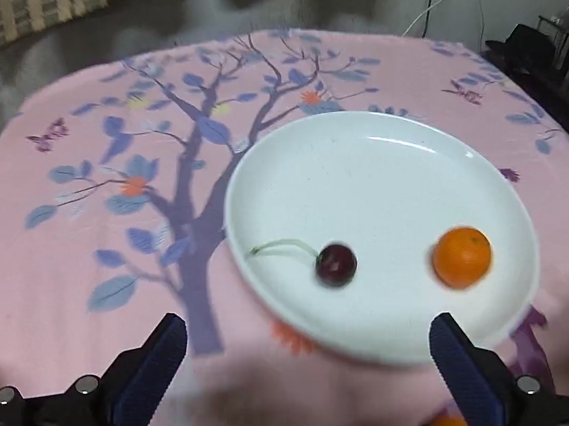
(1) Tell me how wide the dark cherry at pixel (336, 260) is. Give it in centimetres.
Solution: 2.7 centimetres
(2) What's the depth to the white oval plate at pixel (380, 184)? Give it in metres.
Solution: 0.293 metres
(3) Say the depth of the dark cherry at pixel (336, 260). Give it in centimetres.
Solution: 20.9 centimetres
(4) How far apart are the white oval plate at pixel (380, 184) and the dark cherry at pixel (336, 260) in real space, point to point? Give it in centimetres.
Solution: 11.5 centimetres
